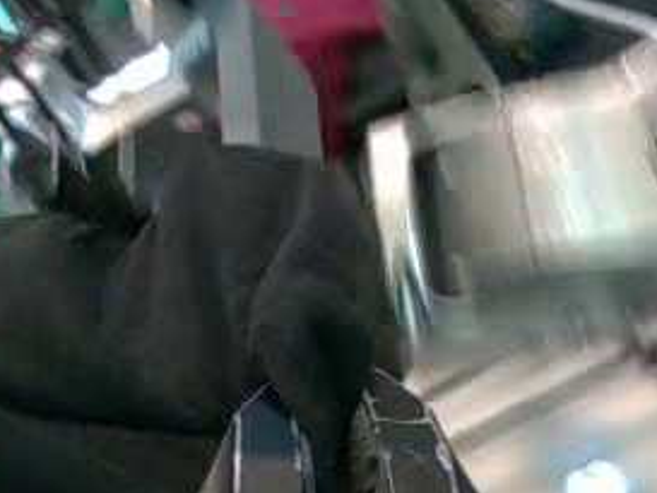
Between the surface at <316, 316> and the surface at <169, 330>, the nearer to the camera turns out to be the surface at <316, 316>.
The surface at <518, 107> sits 25.9 centimetres from the camera.
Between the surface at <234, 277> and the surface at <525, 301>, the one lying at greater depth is the surface at <525, 301>.
